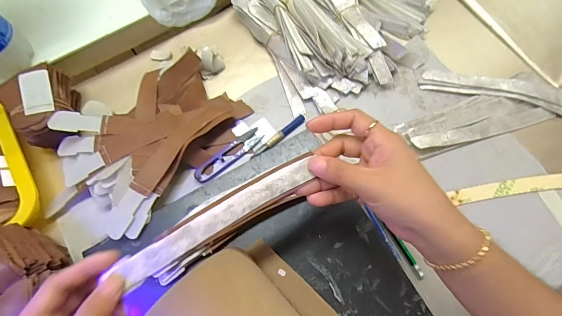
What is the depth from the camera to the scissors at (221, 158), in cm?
42.4
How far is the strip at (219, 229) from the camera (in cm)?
26.9
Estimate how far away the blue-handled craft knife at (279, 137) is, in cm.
42.5
